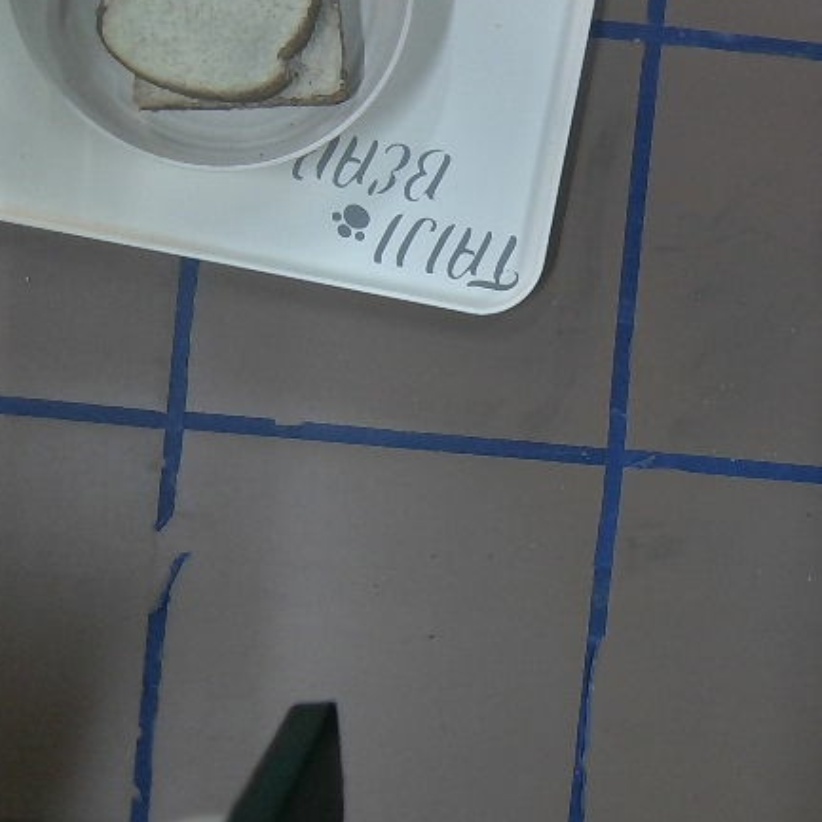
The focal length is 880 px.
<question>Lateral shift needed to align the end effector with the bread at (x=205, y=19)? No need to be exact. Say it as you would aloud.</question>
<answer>Eighteen centimetres to the left</answer>
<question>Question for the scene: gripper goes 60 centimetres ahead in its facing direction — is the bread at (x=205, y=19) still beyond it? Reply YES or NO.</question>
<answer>NO</answer>
